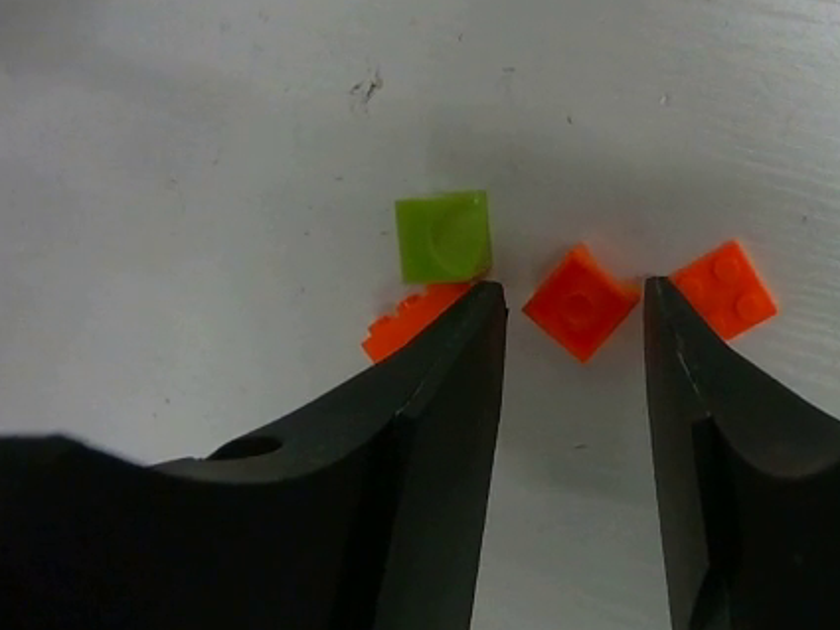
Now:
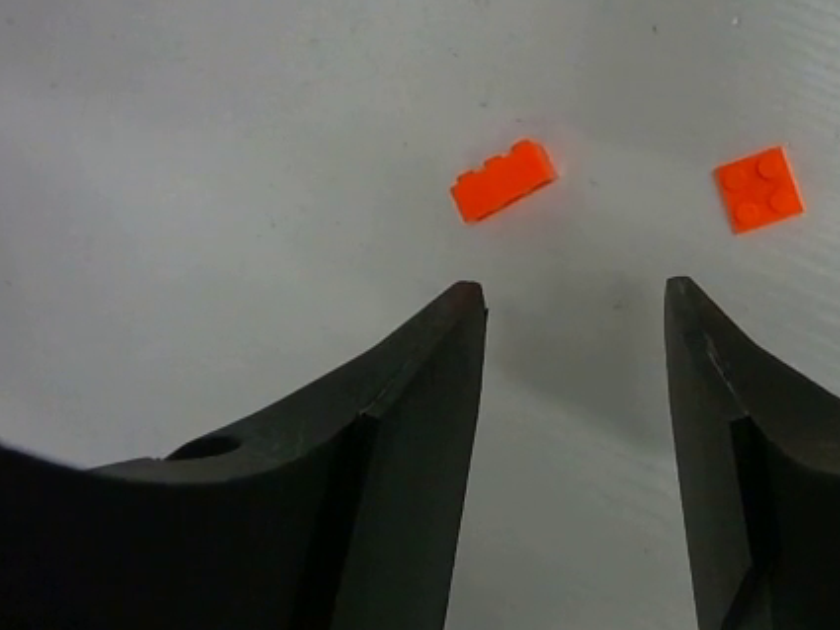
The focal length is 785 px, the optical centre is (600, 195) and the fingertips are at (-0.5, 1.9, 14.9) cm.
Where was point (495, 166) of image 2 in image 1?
[410, 307]
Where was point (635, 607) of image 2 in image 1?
out of view
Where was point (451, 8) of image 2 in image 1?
[325, 124]
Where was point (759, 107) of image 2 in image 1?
[709, 197]
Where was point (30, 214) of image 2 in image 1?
out of view
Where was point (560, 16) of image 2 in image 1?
[455, 118]
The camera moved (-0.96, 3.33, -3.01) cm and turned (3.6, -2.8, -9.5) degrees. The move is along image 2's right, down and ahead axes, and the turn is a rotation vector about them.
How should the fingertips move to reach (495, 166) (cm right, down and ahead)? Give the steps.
Match in image 1: (410, 307)
Lens distortion: small
Without the rotation = (410, 307) rotated by (-3.6, 2.8, 9.5) degrees = (429, 326)
Parallax in y = 326 - 166 = 160 px
Pixels from centre = 326 - 195 = 131 px
Depth = (focal length * move down - pixels from centre * move ahead) / parallax = (785 * 3.33 - 131 * (-3.01)) / 160 = (2614.05 - (-394.31)) / 160 = 3008.36 / 160 = 18.8 cm
Right of the camera = (x - centre x) * depth / focal length = (495 - 600) * 18.8 / 785 = -2.5 cm
Down from the camera = (y - centre y) * depth / focal length = (166 - 195) * 18.8 / 785 = -0.7 cm
From the fingertips = (right, down, depth) - fingertips = (-2.5, -0.7, 18.8) - (-0.5, 1.9, 14.9) = (-2.0, -2.6, 3.9) cm
Is that point where the fingertips would close? no
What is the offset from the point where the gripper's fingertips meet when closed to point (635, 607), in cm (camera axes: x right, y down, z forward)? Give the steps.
Match in image 1: out of view, so can't triangulate
Depth by eye ~ 18.3 cm
Right of the camera = (x - centre x) * depth / focal length = (635 - 600) * 18.3 / 785 = 0.8 cm
Down from the camera = (y - centre y) * depth / focal length = (607 - 195) * 18.3 / 785 = 9.6 cm
From the fingertips = (right, down, depth) - fingertips = (0.8, 9.6, 18.3) - (-0.5, 1.9, 14.9) = (1.3, 7.7, 3.4) cm
Is that point where the fingertips would close? no
